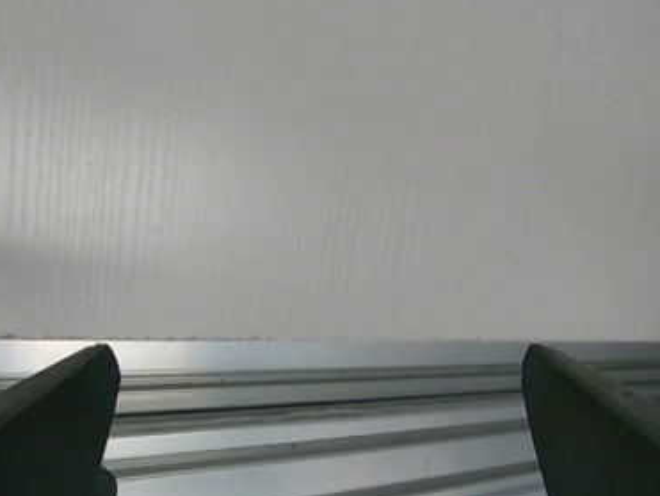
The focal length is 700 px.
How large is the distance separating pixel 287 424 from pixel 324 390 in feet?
0.084

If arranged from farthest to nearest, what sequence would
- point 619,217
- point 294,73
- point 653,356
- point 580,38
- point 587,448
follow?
1. point 653,356
2. point 619,217
3. point 580,38
4. point 294,73
5. point 587,448

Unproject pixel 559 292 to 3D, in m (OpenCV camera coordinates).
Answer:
(0.147, 0.029, 0.448)

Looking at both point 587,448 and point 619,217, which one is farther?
point 619,217

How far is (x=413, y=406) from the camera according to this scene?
383 millimetres

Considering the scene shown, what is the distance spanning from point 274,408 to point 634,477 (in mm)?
247

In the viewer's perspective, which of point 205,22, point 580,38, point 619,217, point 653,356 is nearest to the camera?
point 205,22

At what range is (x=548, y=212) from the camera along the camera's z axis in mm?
431

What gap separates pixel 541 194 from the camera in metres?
0.425

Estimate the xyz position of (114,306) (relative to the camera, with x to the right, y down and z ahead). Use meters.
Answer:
(-0.085, 0.023, 0.274)

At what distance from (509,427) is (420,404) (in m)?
0.083

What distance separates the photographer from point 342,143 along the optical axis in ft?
1.084

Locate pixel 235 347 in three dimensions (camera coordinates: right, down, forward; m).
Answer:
(-0.042, 0.045, 0.311)

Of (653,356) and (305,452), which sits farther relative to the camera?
(653,356)

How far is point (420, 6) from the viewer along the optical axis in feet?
1.144

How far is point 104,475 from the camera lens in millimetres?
272

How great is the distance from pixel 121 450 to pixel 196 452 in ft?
0.117

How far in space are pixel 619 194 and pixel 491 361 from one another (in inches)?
6.07

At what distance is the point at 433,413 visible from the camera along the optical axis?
0.392 meters

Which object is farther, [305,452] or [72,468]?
[305,452]

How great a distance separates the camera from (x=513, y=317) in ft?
1.390

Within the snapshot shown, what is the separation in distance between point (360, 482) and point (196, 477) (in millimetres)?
99

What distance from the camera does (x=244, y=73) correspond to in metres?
0.296
